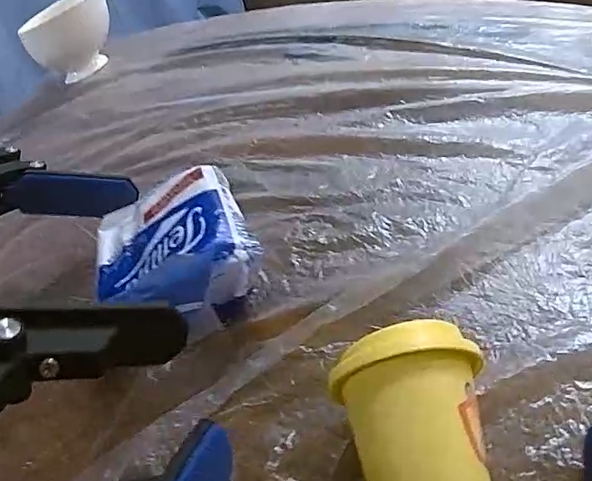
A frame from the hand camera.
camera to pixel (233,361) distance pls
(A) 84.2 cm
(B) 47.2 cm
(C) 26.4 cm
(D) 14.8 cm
D
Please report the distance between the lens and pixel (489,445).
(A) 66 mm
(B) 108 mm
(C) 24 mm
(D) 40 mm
B
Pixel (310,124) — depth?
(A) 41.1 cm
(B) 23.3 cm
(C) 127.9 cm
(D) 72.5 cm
B
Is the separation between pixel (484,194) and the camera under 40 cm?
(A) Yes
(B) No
A
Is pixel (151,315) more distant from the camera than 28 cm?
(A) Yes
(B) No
B
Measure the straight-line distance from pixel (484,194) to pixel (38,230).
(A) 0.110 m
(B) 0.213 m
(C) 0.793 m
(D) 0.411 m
B
